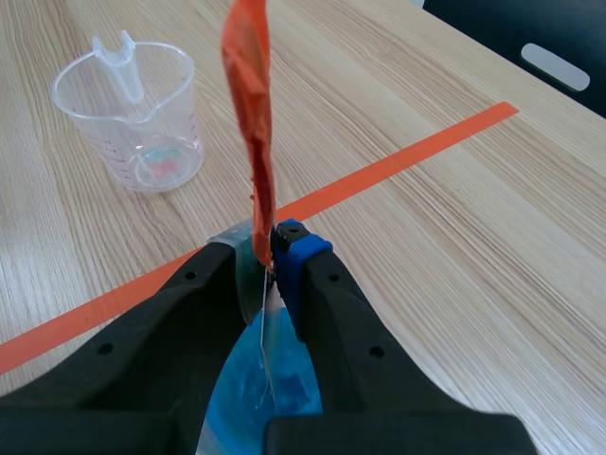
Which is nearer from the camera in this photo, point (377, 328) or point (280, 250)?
point (377, 328)

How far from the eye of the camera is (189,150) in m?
0.29

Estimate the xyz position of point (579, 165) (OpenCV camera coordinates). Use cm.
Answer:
(24.2, -5.4, 32.6)

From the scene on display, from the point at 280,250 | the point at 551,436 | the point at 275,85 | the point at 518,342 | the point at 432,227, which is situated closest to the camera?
the point at 280,250

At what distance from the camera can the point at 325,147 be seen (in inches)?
13.35

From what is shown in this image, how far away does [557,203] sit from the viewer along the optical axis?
0.30 m

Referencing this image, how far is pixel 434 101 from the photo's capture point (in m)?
0.38

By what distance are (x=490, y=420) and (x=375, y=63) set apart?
42.5 centimetres

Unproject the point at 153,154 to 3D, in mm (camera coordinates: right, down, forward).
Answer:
(-114, -52, 270)

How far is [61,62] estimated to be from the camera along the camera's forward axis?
0.42 meters

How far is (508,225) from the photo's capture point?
0.952ft

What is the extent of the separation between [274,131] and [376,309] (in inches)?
7.65

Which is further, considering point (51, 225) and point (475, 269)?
point (51, 225)

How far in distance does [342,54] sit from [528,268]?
303 millimetres

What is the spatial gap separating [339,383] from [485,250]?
24.3 cm

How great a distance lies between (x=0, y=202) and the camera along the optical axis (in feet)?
0.99

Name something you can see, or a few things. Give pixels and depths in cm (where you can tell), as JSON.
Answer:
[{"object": "tag", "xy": [253, 105], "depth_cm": 7.5}, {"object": "plate", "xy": [272, 332]}, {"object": "blue solution", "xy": [266, 399], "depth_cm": 19.9}]

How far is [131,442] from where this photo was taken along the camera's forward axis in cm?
4.4
